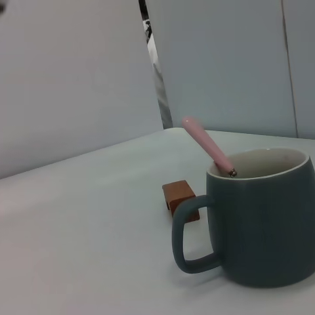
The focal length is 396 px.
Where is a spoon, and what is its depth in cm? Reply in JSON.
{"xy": [207, 146], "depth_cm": 32.0}
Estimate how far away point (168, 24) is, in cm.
88.7
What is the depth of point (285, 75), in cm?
67.5
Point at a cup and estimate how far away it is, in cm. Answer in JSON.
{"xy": [268, 223], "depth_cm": 27.5}
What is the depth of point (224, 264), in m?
0.306
